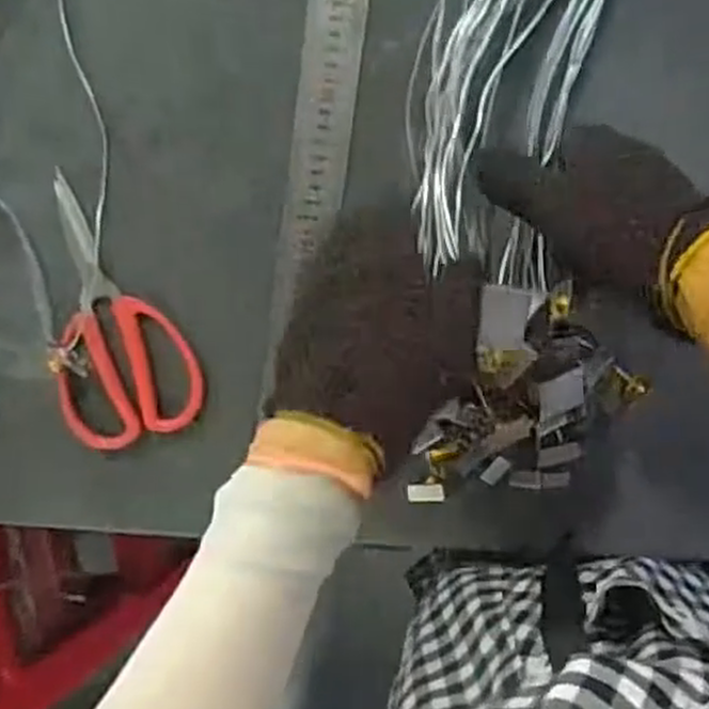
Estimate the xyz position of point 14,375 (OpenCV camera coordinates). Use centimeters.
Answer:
(-23.9, 1.4, 61.4)

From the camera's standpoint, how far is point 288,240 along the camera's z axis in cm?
56.5

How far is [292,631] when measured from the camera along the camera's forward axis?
38.0 cm

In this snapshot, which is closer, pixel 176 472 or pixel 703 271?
pixel 703 271

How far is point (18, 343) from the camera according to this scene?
61.0 centimetres

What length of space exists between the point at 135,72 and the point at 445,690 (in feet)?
1.431

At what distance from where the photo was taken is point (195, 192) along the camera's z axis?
0.568 m

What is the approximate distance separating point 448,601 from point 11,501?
0.316 metres

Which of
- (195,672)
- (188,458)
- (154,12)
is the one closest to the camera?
(195,672)

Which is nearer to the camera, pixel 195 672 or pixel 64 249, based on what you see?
pixel 195 672

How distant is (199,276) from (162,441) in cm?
12.3

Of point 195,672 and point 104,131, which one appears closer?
point 195,672

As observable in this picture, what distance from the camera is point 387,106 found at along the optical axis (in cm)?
55.1

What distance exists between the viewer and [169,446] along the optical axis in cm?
61.2

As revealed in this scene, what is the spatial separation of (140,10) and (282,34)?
0.313 feet

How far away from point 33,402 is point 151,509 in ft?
0.368

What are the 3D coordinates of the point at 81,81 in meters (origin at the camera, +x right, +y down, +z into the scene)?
(-0.180, -0.181, 0.565)

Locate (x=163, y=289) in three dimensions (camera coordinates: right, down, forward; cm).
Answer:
(-12.9, -4.5, 58.5)

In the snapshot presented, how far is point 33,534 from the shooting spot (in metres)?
0.912

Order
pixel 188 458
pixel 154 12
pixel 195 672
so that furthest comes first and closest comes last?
pixel 188 458
pixel 154 12
pixel 195 672

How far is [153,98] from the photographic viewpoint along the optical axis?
0.561 m

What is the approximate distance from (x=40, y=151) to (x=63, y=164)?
1.7 centimetres

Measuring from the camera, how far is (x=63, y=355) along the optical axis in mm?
581
